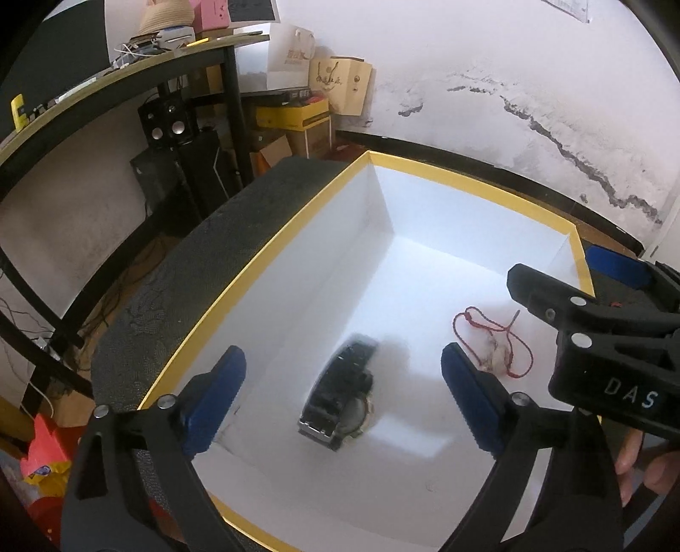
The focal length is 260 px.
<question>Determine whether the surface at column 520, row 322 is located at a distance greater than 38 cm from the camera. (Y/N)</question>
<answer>N</answer>
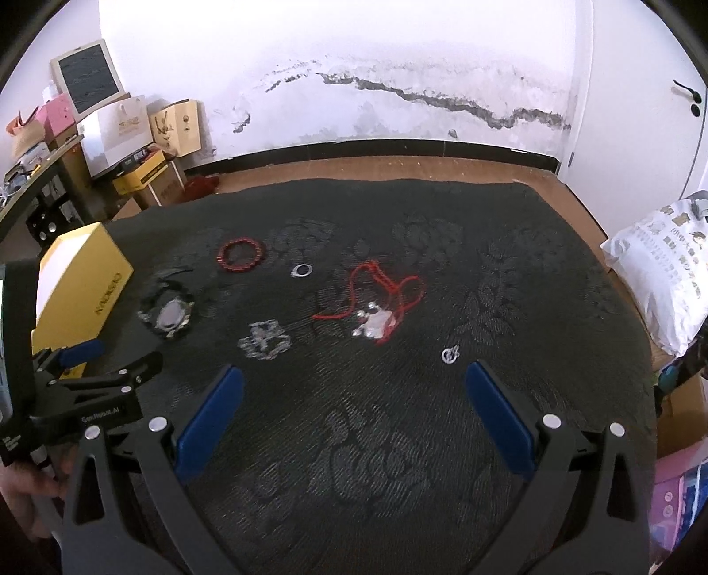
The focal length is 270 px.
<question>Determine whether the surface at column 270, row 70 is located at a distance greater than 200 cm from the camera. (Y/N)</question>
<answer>N</answer>
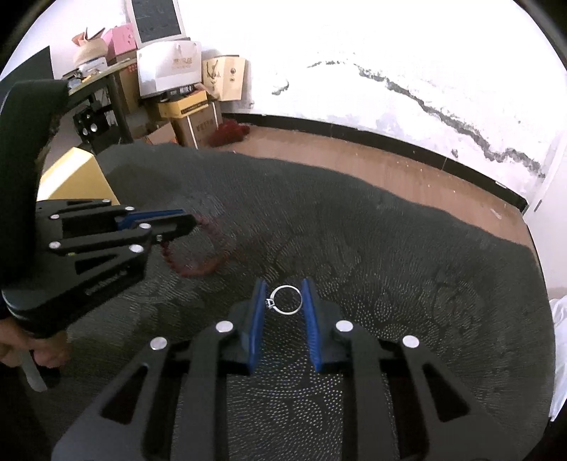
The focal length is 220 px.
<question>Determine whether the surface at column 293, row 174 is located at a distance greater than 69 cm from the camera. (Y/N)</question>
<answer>N</answer>
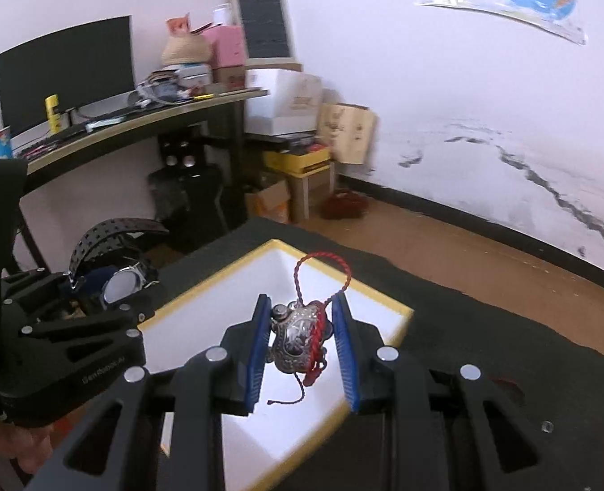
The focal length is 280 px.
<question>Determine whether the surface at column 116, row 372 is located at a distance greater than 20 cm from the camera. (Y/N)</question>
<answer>N</answer>
